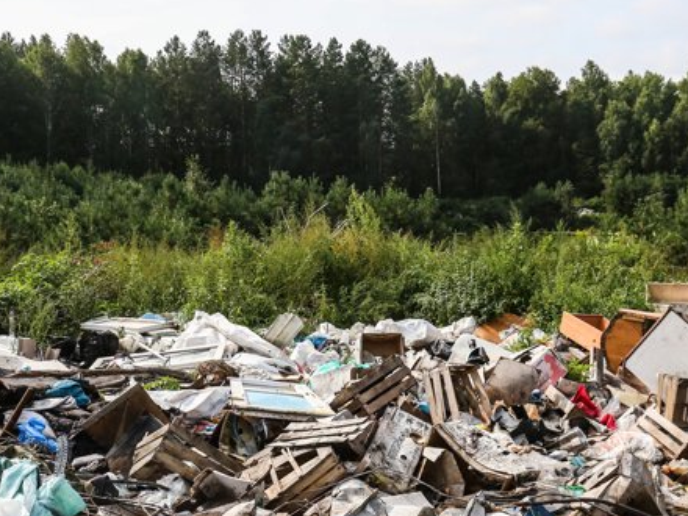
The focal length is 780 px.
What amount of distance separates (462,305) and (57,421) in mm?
6912

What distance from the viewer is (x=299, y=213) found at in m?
23.4

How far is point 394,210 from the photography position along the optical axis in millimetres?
22863

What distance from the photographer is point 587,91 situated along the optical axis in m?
43.7

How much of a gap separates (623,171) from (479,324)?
1135 inches

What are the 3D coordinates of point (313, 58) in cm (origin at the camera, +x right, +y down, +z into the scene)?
(-138, -943, 3763)

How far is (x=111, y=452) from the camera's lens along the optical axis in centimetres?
608

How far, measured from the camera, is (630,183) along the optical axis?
98.7ft

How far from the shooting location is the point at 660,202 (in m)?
24.7

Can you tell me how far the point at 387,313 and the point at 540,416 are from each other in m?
5.15

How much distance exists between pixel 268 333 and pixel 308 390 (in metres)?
3.09

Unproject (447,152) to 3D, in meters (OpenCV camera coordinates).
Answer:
(5.23, -5.27, 38.90)

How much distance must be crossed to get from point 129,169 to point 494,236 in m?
21.4

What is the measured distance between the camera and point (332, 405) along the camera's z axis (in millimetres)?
6936

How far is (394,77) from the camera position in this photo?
38.9 m

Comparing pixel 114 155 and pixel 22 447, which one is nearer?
pixel 22 447

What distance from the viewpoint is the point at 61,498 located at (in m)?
4.54

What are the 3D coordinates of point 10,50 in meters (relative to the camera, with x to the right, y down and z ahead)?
(-13.22, -8.23, 32.77)

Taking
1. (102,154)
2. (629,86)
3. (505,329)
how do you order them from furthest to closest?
(629,86) → (102,154) → (505,329)

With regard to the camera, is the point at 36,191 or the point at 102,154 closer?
the point at 36,191

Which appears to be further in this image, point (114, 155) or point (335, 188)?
point (114, 155)

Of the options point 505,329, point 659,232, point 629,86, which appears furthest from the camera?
point 629,86

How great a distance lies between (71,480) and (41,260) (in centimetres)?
719
